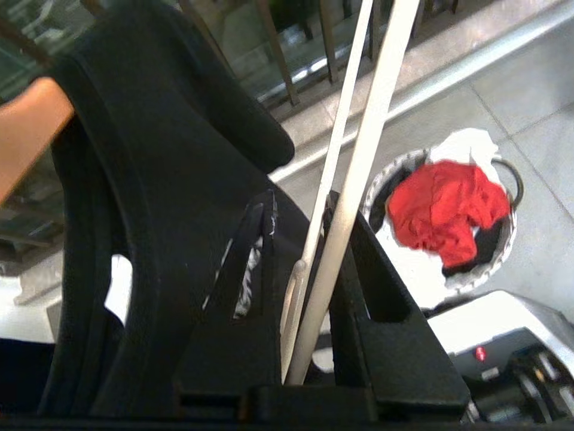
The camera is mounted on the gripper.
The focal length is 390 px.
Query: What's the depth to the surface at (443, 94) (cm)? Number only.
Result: 134.8
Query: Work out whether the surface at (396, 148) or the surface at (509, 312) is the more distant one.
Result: surface at (396, 148)
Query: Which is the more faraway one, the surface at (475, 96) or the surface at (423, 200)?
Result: surface at (475, 96)
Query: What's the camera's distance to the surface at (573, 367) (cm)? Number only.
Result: 93.2
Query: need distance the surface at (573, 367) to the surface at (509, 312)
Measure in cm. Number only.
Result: 16.9
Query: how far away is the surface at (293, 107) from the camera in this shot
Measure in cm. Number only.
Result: 113.7
